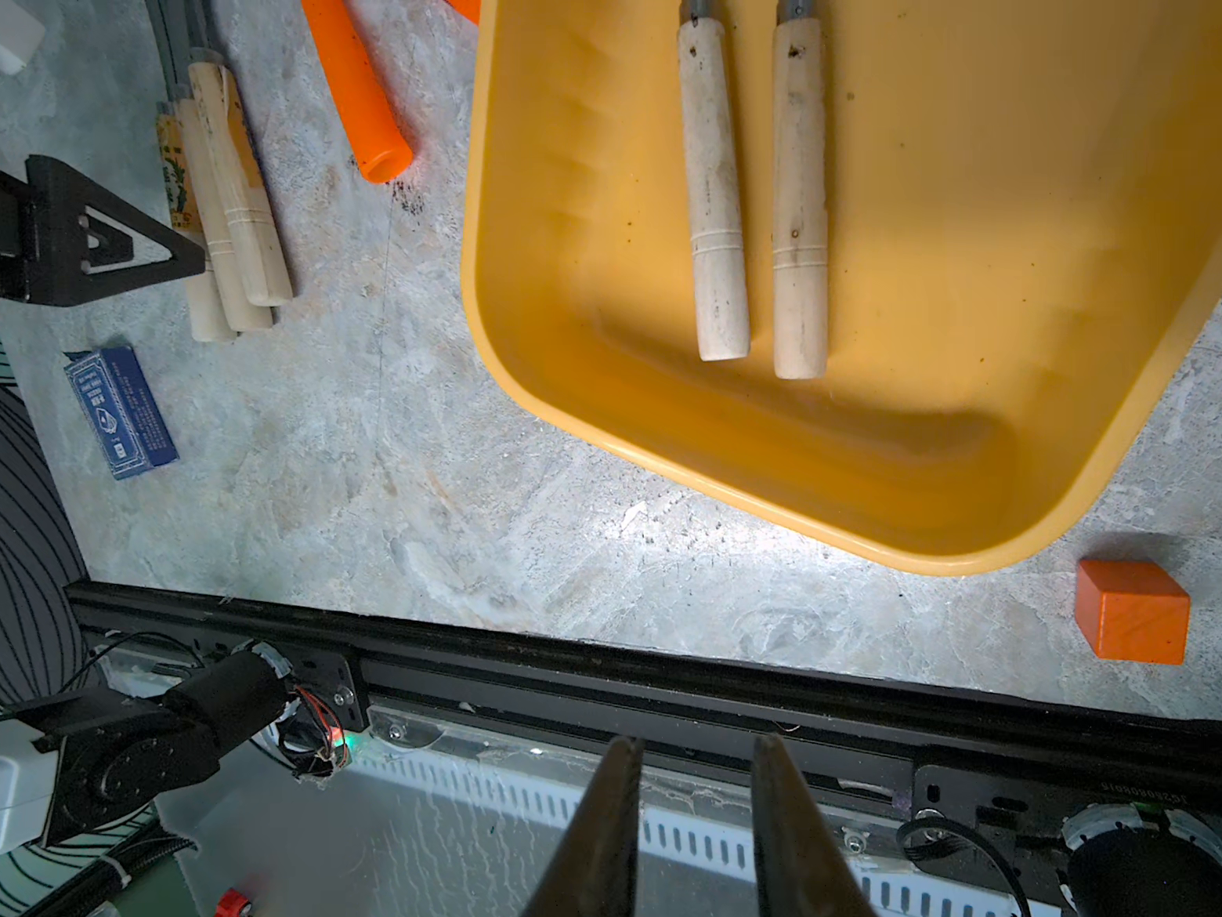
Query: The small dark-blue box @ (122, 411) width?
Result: 5.4 centimeters
